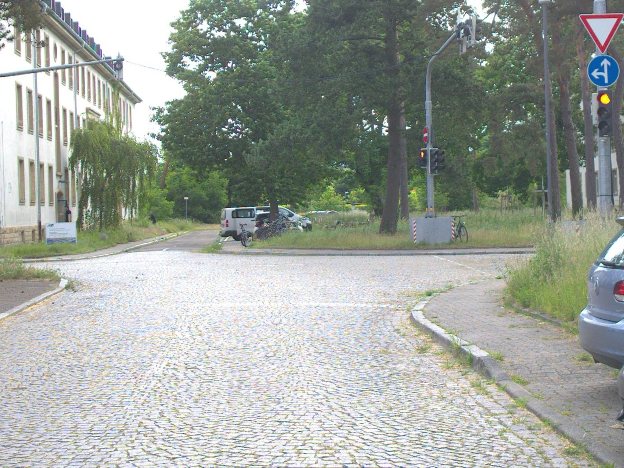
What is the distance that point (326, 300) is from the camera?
2217 cm

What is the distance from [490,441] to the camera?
9067 mm

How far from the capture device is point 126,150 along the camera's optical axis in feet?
251

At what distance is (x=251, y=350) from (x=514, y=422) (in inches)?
205

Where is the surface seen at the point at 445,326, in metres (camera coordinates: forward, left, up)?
(16.62, -1.66, -1.14)

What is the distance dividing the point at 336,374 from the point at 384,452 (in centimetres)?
414

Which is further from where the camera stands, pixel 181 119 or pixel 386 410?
pixel 181 119

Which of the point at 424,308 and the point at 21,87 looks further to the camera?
the point at 21,87

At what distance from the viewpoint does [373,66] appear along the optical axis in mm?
51582

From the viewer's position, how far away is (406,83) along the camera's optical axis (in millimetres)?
50110

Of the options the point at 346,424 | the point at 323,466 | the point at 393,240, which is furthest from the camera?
the point at 393,240

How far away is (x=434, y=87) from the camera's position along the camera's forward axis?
162ft

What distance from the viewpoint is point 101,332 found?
17.5 meters

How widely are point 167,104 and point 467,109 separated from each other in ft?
57.8

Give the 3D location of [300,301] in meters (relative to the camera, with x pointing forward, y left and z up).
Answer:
(22.13, 0.19, -1.10)

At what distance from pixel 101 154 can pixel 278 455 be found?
6844 centimetres

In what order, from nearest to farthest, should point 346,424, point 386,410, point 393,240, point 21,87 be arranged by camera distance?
point 346,424 < point 386,410 < point 393,240 < point 21,87

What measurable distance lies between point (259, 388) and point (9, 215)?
47.6m

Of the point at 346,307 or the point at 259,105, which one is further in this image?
the point at 259,105

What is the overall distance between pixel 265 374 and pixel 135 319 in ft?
23.2

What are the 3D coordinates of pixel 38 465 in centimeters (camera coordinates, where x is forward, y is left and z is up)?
(829, 169, -143)

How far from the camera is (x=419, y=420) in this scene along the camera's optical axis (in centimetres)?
972

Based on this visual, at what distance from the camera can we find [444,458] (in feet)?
27.6
